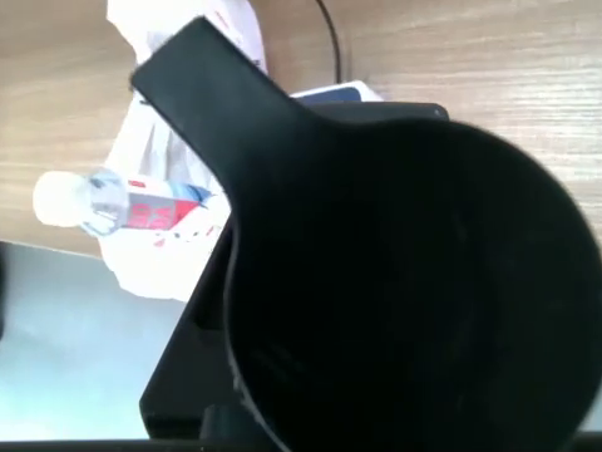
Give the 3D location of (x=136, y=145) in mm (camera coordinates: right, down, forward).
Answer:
(-203, -100, 500)

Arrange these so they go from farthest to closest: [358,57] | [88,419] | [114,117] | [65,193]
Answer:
[88,419] → [114,117] → [358,57] → [65,193]

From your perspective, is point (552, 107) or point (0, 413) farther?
point (0, 413)

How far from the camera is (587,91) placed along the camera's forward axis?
0.31 meters

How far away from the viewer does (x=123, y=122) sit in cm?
54.2

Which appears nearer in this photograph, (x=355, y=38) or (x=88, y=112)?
(x=355, y=38)

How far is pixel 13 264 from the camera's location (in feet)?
5.81

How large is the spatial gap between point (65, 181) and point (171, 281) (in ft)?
0.47

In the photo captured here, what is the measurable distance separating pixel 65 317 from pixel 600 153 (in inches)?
68.71

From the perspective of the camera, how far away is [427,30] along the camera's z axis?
367 millimetres

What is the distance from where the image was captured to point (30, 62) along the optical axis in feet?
2.19

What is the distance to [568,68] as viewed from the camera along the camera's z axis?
0.32 m

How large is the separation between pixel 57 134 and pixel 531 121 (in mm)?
625

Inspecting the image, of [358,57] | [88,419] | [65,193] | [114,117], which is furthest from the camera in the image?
[88,419]

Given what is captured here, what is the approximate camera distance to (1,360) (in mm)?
1736

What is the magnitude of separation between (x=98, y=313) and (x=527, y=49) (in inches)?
61.21

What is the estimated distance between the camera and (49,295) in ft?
5.36

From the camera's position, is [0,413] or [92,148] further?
[0,413]

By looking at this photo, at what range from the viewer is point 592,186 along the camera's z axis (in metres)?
0.31

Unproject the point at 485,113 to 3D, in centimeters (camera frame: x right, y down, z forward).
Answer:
(15.4, -9.4, 34.4)

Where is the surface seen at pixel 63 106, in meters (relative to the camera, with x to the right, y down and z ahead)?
(-0.361, -0.182, 0.612)

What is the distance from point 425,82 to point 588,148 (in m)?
0.14

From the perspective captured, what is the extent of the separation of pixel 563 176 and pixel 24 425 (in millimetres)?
2029
